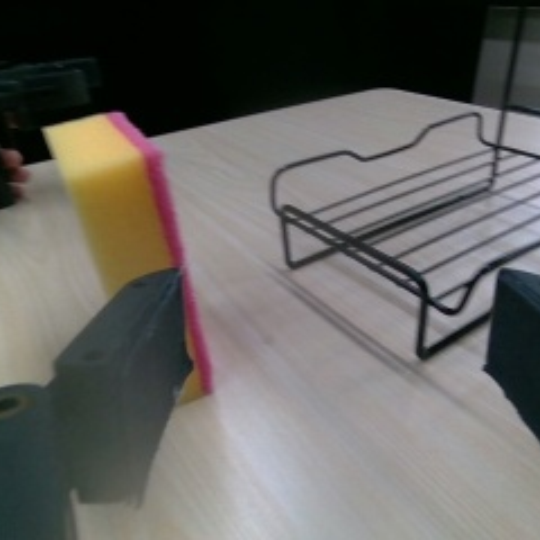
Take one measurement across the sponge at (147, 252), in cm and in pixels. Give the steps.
Actual size ≈ 2.8 cm
Endpoints: (99, 271), (179, 240)
Size in the image = √((179 − 99)² + (271 − 240)²) = 86 px
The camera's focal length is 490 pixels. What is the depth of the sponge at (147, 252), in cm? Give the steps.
Distance = focal length × actual size ÷ size in the image = 490 × 2.8 ÷ 86 = 16.0 cm
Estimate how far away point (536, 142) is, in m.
0.474
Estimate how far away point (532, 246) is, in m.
0.258
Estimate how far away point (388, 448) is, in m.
0.184
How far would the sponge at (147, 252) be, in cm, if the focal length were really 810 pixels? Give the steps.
Distance = focal length × actual size ÷ size in the image = 810 × 2.8 ÷ 86 = 26.4 cm
